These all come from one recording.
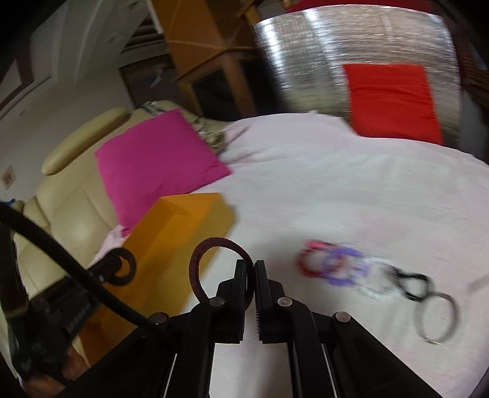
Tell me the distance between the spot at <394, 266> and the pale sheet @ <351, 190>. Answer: 17.2 cm.
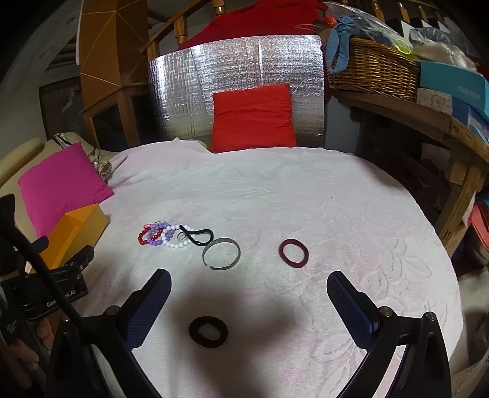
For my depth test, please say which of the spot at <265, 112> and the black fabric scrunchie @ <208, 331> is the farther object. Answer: The spot at <265, 112>.
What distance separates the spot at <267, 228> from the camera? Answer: 33.9 cm.
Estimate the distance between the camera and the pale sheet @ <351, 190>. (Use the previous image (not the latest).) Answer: 30.7 cm.
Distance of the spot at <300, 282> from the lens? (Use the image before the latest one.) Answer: 22.1 cm.
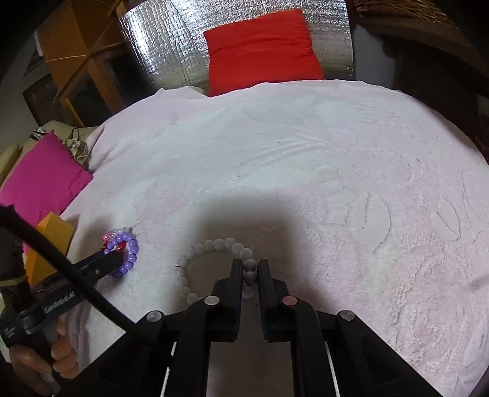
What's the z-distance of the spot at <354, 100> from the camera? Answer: 27.0 cm.
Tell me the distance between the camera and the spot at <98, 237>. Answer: 22.3 cm.
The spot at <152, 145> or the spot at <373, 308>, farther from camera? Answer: The spot at <152, 145>.
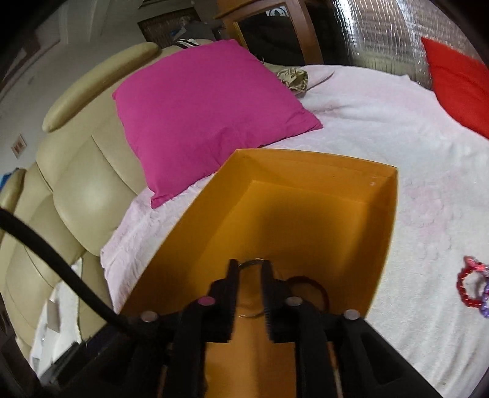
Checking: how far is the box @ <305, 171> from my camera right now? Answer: 20.7 cm.
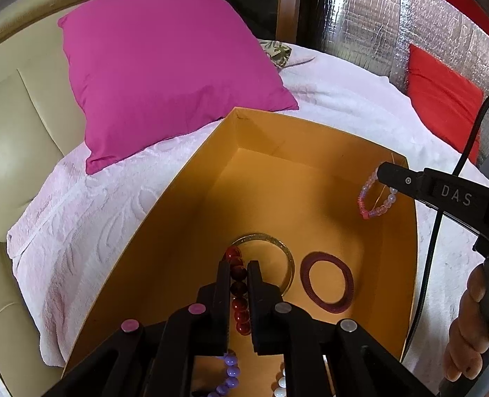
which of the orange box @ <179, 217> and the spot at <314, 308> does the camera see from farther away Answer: The orange box @ <179, 217>.
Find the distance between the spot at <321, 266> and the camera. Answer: 17.4 cm.
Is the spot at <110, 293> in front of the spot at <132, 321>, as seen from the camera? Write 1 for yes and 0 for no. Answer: 0
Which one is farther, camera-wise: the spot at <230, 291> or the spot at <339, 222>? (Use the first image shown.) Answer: The spot at <339, 222>.
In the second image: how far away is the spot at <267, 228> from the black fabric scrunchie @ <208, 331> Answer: 20.5 cm.
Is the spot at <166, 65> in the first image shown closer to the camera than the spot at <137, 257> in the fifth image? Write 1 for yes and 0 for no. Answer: 0
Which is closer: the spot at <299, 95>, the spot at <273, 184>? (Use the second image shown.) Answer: The spot at <273, 184>.
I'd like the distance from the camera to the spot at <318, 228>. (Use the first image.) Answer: 27.4 cm.
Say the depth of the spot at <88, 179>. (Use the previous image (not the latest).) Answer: 34.8 cm.
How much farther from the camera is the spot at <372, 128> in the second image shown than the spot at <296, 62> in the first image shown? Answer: 11.1 cm.
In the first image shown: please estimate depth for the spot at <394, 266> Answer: 17.5 cm.
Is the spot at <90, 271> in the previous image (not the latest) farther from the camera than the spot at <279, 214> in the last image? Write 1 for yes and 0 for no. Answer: 1
